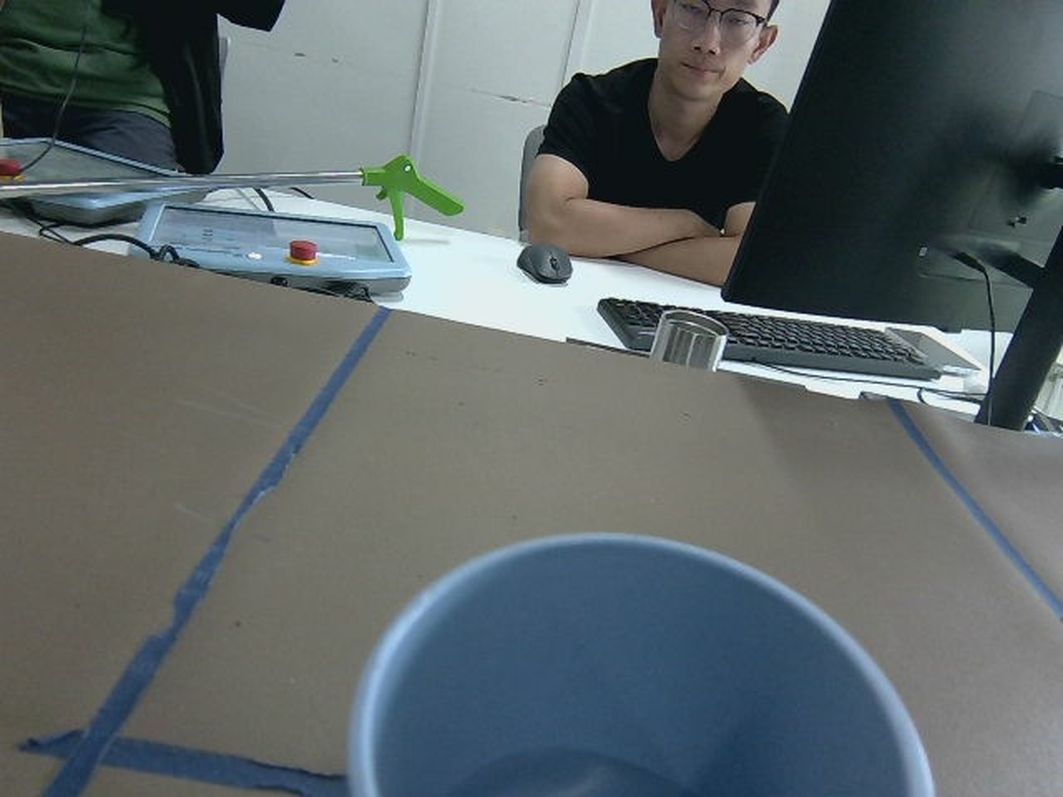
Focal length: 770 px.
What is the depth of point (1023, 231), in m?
0.700
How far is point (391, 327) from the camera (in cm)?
55.3
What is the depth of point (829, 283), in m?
0.670
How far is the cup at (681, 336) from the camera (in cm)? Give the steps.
Real span: about 5.5 cm
Endpoints: (657, 330), (723, 347)
Span in the image = sqrt((723 - 657)^2 + (347 - 330)^2) = 68 px
Distance = focal length * real span / span in the image = 770 * 5.5 / 68 = 62.3 cm
